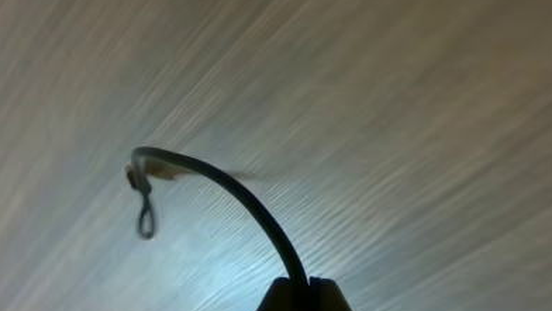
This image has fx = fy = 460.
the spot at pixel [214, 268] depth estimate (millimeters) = 301
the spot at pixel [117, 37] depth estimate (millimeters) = 329
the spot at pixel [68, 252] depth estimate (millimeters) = 381
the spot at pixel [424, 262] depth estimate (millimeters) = 228
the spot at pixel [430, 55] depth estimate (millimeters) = 215
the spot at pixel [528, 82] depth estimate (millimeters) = 194
